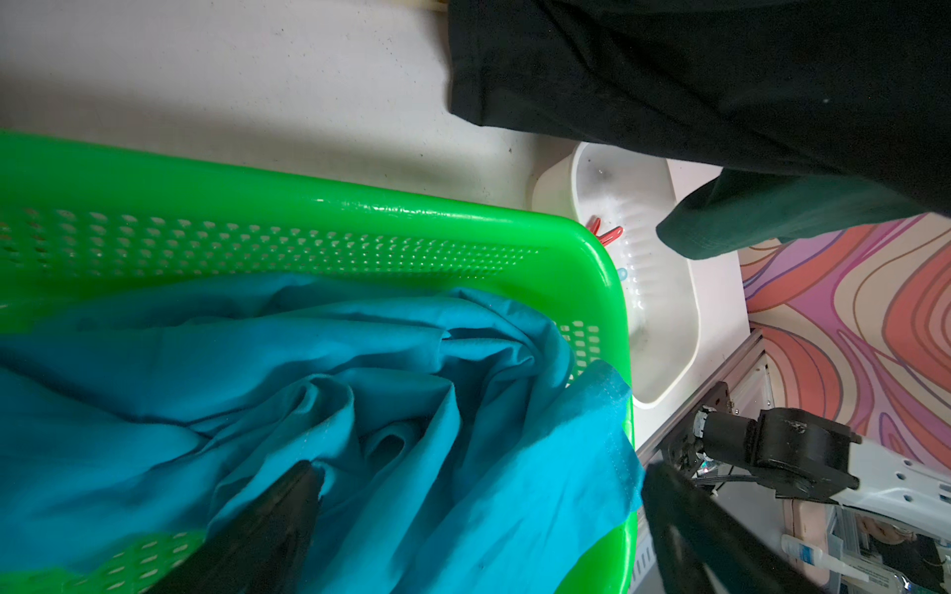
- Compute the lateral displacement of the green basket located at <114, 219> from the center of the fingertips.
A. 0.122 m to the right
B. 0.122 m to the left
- B
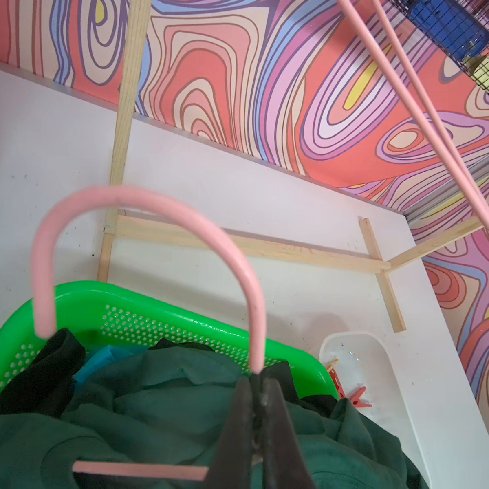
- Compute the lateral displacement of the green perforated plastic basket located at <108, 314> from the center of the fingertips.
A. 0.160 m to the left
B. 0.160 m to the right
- A
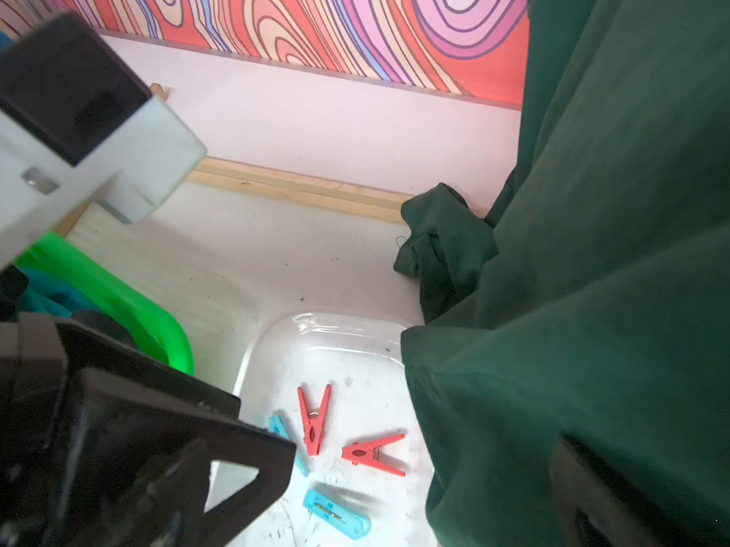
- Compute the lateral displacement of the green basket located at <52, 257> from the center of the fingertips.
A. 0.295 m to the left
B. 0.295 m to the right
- A
